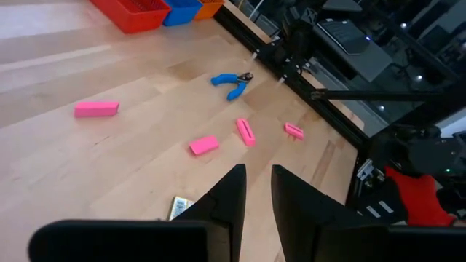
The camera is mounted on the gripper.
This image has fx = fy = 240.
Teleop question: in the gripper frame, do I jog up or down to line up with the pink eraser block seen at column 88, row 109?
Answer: down
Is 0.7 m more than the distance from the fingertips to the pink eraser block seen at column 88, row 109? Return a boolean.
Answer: true
